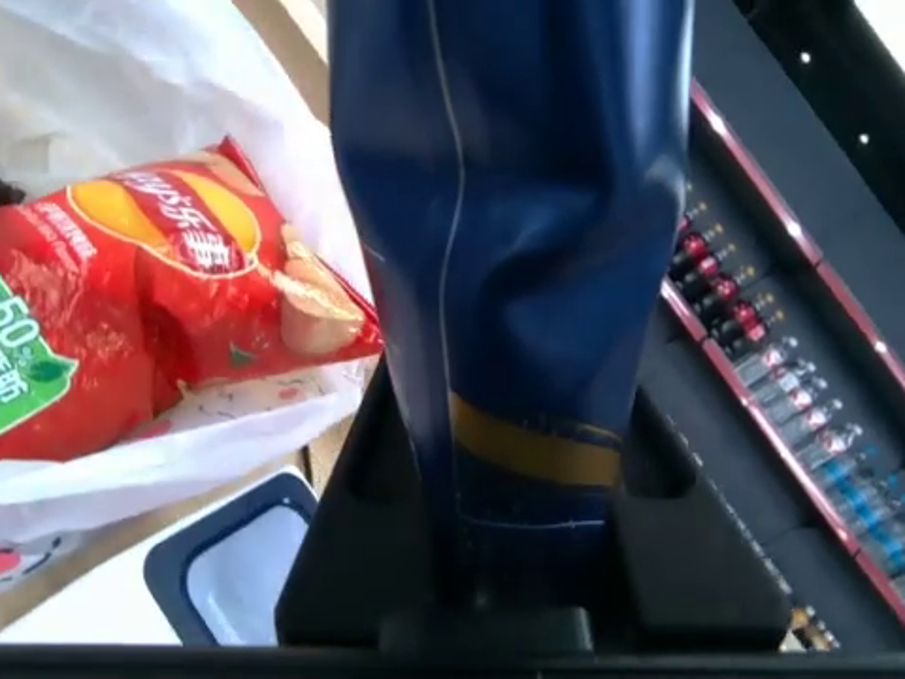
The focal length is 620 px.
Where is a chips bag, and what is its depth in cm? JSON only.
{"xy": [142, 291], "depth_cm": 23.8}
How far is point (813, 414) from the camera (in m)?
2.004
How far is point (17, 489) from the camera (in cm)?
18.2
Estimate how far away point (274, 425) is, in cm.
26.5
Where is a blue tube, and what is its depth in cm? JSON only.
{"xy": [511, 100], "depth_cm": 4.6}
